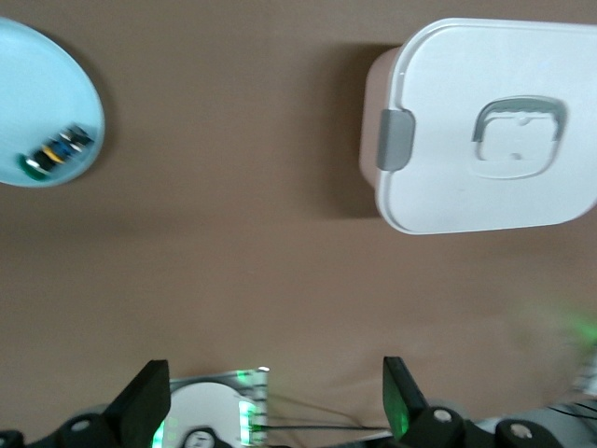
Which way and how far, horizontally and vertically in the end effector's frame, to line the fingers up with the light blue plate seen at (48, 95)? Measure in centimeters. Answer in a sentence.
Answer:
To center the light blue plate seen at (48, 95) on the tool axis, the gripper moves 29.1 centimeters to the left and 19.6 centimeters up.
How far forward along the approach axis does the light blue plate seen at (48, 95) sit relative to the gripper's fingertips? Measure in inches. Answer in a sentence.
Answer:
In the gripper's forward direction, the gap from the tips to the light blue plate seen at (48, 95) measures 11.0 inches.
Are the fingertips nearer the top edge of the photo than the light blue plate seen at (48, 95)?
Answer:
No.
